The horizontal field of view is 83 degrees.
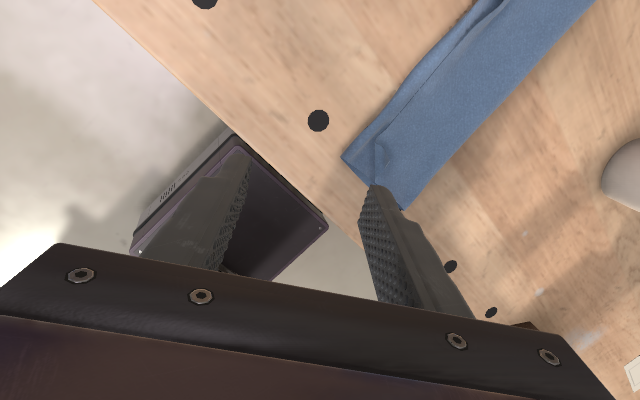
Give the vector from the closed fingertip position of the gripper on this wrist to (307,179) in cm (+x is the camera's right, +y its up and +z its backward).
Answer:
(-0.5, 1.4, -13.6)

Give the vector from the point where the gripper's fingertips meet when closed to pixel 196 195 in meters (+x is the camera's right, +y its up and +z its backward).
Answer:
(-0.036, -0.003, 0.061)

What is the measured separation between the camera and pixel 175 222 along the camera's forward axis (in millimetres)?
106

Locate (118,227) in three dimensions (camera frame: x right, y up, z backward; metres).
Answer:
(-0.664, -0.091, -1.197)

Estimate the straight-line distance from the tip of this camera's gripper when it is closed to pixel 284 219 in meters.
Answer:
0.894

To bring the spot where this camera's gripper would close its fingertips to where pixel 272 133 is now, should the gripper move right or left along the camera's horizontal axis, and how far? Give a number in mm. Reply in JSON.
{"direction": "left", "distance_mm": 32}

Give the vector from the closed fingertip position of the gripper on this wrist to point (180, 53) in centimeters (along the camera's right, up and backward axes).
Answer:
(-9.1, 9.8, -6.7)

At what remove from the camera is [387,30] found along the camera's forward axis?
284mm

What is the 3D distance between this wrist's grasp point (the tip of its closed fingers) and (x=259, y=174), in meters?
0.822

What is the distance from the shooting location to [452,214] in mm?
386

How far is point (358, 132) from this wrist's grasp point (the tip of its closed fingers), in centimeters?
14.6

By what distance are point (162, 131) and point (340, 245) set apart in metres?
0.781

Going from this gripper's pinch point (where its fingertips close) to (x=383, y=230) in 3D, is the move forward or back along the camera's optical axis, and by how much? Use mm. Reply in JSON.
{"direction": "back", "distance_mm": 40}

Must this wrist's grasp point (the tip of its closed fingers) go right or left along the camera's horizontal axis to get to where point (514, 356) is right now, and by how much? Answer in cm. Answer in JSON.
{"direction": "right", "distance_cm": 4.5}

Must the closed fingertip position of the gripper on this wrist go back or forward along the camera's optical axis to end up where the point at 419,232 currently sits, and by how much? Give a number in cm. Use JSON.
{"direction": "back", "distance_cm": 4.2}

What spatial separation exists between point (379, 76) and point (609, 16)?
0.749ft

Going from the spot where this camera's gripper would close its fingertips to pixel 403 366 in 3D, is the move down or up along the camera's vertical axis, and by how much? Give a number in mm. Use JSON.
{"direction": "down", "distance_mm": 33}

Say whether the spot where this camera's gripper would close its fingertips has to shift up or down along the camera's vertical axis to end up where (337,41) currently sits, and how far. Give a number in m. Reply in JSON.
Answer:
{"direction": "up", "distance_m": 0.117}

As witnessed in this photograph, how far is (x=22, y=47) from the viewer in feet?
3.036

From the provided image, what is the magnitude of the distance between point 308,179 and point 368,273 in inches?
52.27
